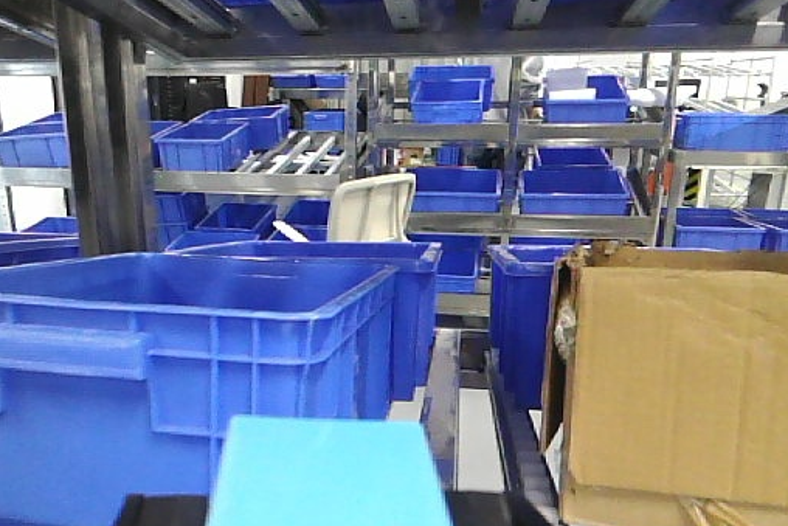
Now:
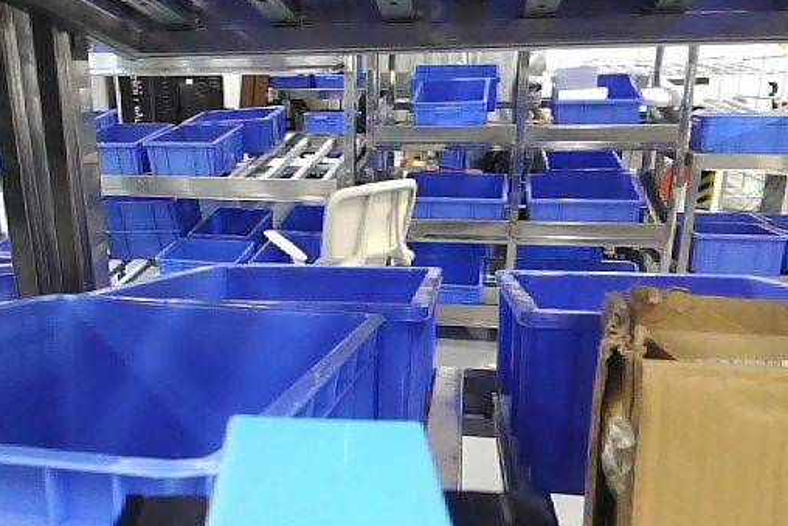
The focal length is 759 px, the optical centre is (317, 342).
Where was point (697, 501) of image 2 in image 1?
[618, 362]
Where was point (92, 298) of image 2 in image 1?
[162, 255]
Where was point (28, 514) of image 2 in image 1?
[194, 350]
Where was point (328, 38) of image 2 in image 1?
[345, 45]
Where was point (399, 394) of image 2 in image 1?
[409, 336]
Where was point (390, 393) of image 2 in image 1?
[402, 334]
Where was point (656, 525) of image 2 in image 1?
[592, 379]
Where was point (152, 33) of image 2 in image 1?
[196, 40]
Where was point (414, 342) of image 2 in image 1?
[422, 290]
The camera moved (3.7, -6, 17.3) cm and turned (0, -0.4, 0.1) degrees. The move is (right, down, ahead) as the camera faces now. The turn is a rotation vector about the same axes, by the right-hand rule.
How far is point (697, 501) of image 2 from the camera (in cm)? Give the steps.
Same point in image 1: (618, 362)
Lens distortion: small
Without the rotation = (618, 362) rotated by (0, 0.4, -0.1) degrees = (624, 362)
Parallax in y = 362 - 501 = -139 px
Pixels from centre = 362 - 342 = 20 px
Depth = (focal length · move down - pixels from centre · move ahead) / parallax = (759 · (-6) - 20 · 17.3) / (-139) = (-4554 - 346) / (-139) = -4900 / (-139) = 35.3 cm
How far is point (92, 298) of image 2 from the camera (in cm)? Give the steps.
Same point in image 1: (162, 255)
Lens distortion: small
Without the rotation = (162, 255) rotated by (0, 0.4, -0.1) degrees = (167, 255)
Parallax in x = 167 - 92 = 75 px
Pixels from centre = 167 - 317 = -150 px
Depth = (focal length · move right - pixels from centre · move ahead) / parallax = (759 · 3.7 - (-150) · 17.3) / 75 = (2808.3 - (-2595)) / 75 = 5403.3 / 75 = 72.0 cm
